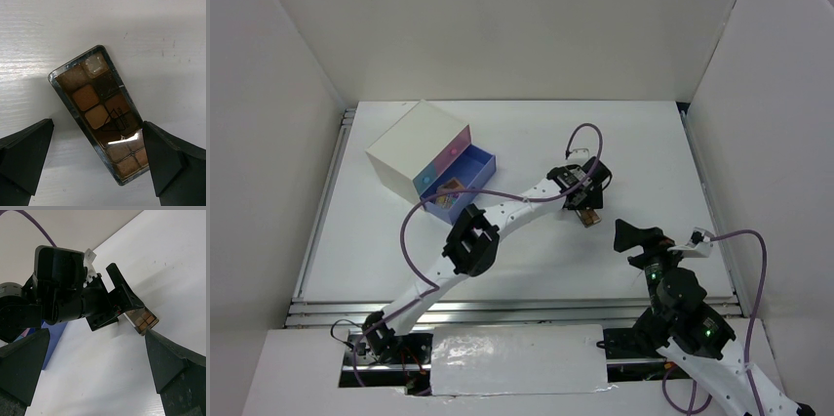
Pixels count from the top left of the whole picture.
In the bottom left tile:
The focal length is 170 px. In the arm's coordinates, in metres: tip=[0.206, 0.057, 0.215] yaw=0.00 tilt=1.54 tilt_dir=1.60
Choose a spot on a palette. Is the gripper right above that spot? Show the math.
Palette: at (145, 319)
Going straight down, the gripper lands at: (185, 381)
Error right in the picture ≈ -0.045 m
Error up in the picture ≈ 0.139 m
Picture right, in the arm's axes = (cos(yaw), sin(yaw)) = (cos(0.00), sin(0.00)) = (1.000, 0.000)
Picture up, in the arm's axes = (-sin(yaw), cos(yaw)) = (0.000, 1.000)
Move = error right * picture right + error up * picture up = -0.045 * (1.000, 0.000) + 0.139 * (0.000, 1.000) = (-0.045, 0.139) m
New position = tip + move = (0.206, 0.057) + (-0.045, 0.139) = (0.161, 0.196) m
Length of the move = sqrt((-0.045)^2 + 0.139^2) = 0.146 m
Lined up (within 0.02 m)? 0.146 >= 0.02, so no
